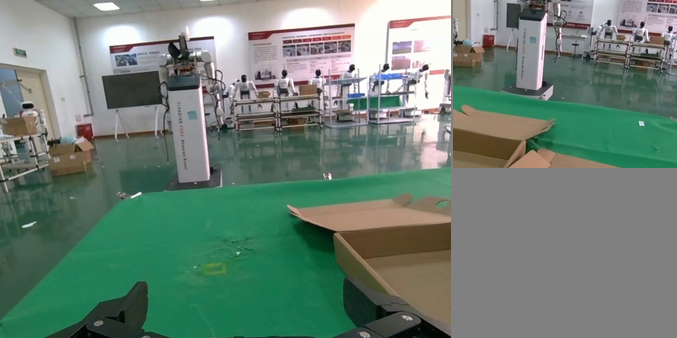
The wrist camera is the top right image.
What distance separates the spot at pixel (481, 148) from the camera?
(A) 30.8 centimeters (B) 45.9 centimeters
(B) 45.9 centimeters
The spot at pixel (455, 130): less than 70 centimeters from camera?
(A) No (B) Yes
(B) Yes
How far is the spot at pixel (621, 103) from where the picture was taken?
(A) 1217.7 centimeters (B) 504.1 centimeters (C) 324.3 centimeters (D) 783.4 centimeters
(C) 324.3 centimeters
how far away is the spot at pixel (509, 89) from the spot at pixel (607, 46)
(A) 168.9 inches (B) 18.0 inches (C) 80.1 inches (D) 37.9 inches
(A) 168.9 inches
